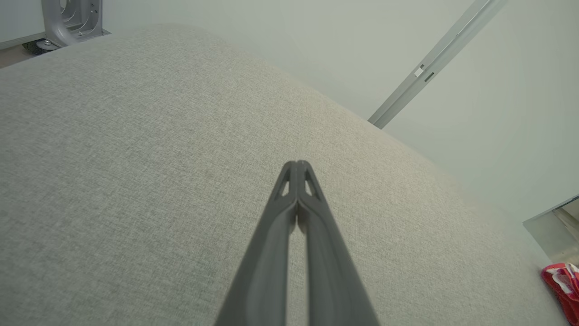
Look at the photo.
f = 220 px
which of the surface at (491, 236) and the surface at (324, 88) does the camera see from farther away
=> the surface at (324, 88)
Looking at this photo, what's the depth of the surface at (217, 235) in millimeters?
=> around 165 millimeters
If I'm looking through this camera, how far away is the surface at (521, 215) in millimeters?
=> around 1023 millimeters
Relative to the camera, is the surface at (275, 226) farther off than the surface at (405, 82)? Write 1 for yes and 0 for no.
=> 0
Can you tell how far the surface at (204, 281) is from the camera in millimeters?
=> around 146 millimeters
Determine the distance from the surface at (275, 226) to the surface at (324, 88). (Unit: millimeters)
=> around 737 millimeters
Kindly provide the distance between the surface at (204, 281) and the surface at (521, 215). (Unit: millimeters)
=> around 1495 millimeters
